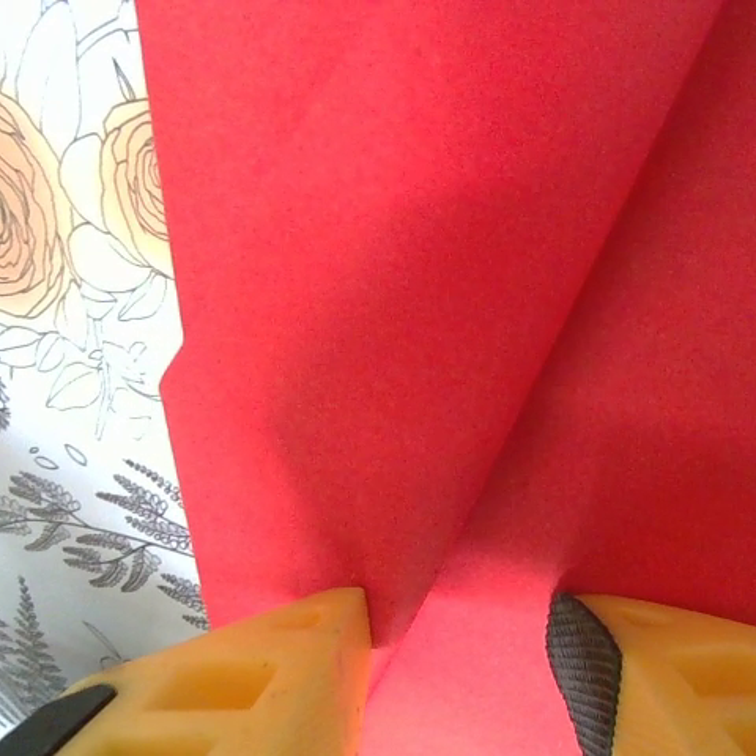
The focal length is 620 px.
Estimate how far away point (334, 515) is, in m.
0.094
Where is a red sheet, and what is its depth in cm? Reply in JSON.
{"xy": [405, 181], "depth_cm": 7.3}
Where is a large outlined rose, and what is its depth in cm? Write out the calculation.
Location: (16, 211)
Opposite edges: (17, 104), (17, 317)
Size in pixels = 317 - 104 = 213 px
Physical size: about 3.7 cm
Depth = focal length * physical size / size in pixels = 620 * 3.7 / 213 = 10.8 cm
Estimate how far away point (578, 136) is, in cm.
6.5
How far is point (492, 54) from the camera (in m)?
0.064
